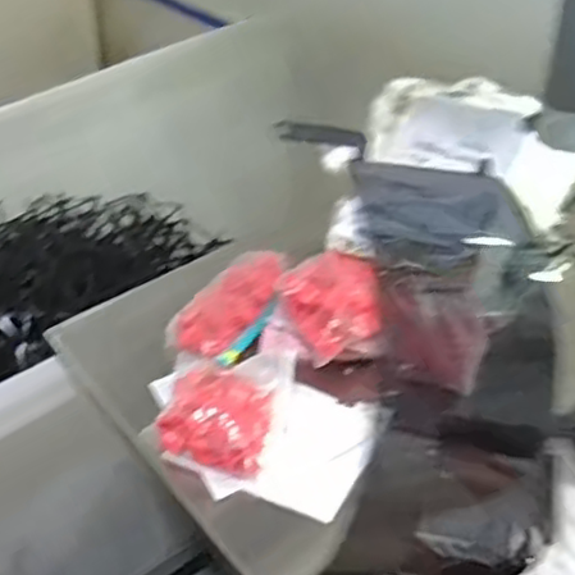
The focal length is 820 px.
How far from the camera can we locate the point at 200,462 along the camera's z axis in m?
0.76

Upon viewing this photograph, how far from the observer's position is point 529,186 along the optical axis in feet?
3.21

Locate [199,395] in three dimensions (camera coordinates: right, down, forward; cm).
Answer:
(-8.4, 10.1, 76.9)

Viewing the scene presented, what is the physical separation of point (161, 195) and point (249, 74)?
1.394ft

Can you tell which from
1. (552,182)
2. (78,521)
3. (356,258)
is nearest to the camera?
(356,258)

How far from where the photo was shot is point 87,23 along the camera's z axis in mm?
2681

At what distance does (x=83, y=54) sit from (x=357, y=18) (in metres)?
1.22

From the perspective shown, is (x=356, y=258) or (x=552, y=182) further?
(x=552, y=182)

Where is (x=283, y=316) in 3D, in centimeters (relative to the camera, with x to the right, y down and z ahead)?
(-0.5, 3.1, 85.7)

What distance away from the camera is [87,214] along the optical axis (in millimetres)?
1637

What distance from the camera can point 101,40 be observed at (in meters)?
2.77

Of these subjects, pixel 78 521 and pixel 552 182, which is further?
pixel 78 521

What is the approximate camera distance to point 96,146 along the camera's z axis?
1.73 meters

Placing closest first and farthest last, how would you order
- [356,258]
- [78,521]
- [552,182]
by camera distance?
[356,258] → [552,182] → [78,521]

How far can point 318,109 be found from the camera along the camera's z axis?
6.796ft

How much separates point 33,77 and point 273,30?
112.7cm

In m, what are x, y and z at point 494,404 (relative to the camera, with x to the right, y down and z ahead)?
(0.200, 0.113, 0.812)

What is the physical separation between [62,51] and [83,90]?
1.11 m

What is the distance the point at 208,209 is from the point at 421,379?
44.13 inches

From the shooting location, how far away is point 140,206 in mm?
1787

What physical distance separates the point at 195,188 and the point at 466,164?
1.03 metres

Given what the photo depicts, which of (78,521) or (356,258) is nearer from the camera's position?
(356,258)

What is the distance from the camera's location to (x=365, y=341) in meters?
0.83
